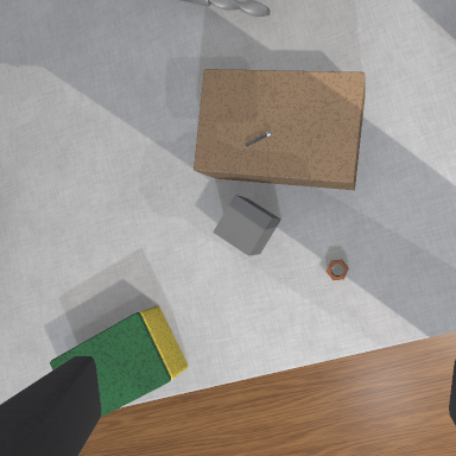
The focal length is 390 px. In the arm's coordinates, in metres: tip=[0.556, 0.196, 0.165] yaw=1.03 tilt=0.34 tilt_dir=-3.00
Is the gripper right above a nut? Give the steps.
Nut: at (330, 272)
Going straight down, the gripper lands at: (338, 279)
Gap right in the image ≈ -0.006 m
Gap up in the image ≈ 0.006 m
Image right, in the arm's axes = (cos(yaw), sin(yaw)) = (cos(1.03), sin(1.03)) = (0.515, 0.857)
Image up, in the arm's axes = (-sin(yaw), cos(yaw)) = (-0.857, 0.515)
Move = gap right · image right + gap up · image up = -0.006 · (0.515, 0.857) + 0.006 · (-0.857, 0.515) = (-0.008, -0.002) m
Goal = tip + move = (0.556, 0.196) + (-0.008, -0.002) = (0.548, 0.194) m
Length of the move = √((-0.008)² + (-0.002)²) = 0.008 m
Lined up (within 0.02 m)? 0.008 < 0.02, so yes
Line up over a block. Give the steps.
Block: at (246, 226)
Going straight down, the gripper lands at: (338, 279)
Gap right in the image ≈ -0.071 m
Gap up in the image ≈ 0.044 m
Image right, in the arm's axes = (cos(yaw), sin(yaw)) = (cos(1.03), sin(1.03)) = (0.515, 0.857)
Image up, in the arm's axes = (-sin(yaw), cos(yaw)) = (-0.857, 0.515)
Move = gap right · image right + gap up · image up = -0.071 · (0.515, 0.857) + 0.044 · (-0.857, 0.515) = (-0.074, -0.038) m
Goal = tip + move = (0.556, 0.196) + (-0.074, -0.038) = (0.482, 0.158) m
Length of the move = √((-0.074)² + (-0.038)²) = 0.083 m
Already lined up (within 0.02 m)? 0.083 ≥ 0.02, so no
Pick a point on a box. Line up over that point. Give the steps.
Box: at (293, 120)
Going straight down, the gripper lands at: (338, 279)
Gap right in the image ≈ -0.029 m
Gap up in the image ≈ 0.122 m
Image right, in the arm's axes = (cos(yaw), sin(yaw)) = (cos(1.03), sin(1.03)) = (0.515, 0.857)
Image up, in the arm's axes = (-sin(yaw), cos(yaw)) = (-0.857, 0.515)
Move = gap right · image right + gap up · image up = -0.029 · (0.515, 0.857) + 0.122 · (-0.857, 0.515) = (-0.119, 0.038) m
Goal = tip + move = (0.556, 0.196) + (-0.119, 0.038) = (0.437, 0.234) m
Length of the move = √((-0.119)² + 0.038²) = 0.125 m
Already lined up (within 0.02 m)? 0.125 ≥ 0.02, so no
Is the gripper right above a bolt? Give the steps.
Bolt: at (257, 139)
Going straight down, the gripper lands at: (338, 279)
Gap right in the image ≈ -0.057 m
Gap up in the image ≈ 0.109 m
Image right, in the arm's axes = (cos(yaw), sin(yaw)) = (cos(1.03), sin(1.03)) = (0.515, 0.857)
Image up, in the arm's axes = (-sin(yaw), cos(yaw)) = (-0.857, 0.515)
Move = gap right · image right + gap up · image up = -0.057 · (0.515, 0.857) + 0.109 · (-0.857, 0.515) = (-0.123, 0.007) m
Goal = tip + move = (0.556, 0.196) + (-0.123, 0.007) = (0.433, 0.203) m
Length of the move = √((-0.123)² + 0.007²) = 0.123 m
Lined up (within 0.02 m)? 0.123 ≥ 0.02, so no
